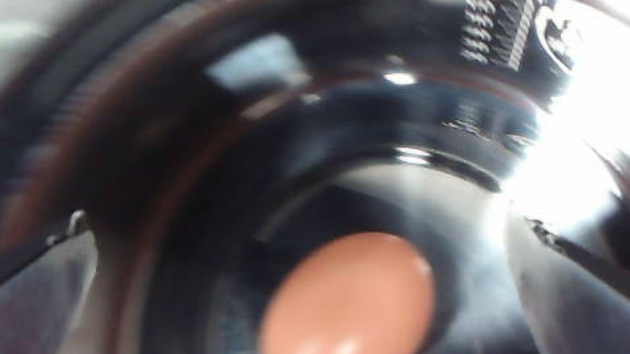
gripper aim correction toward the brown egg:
Right by 1 centimeter, down by 4 centimeters.
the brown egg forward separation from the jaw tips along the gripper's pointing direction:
2 centimeters.
